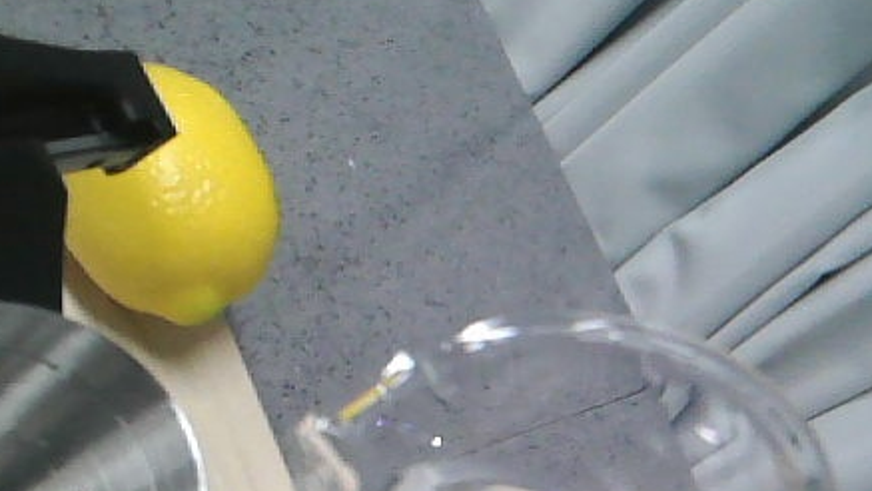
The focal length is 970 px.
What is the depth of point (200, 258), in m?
0.30
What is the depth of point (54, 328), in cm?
13.3
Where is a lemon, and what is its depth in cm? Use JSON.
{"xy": [172, 234], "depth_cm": 29.1}
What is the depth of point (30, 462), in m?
0.13
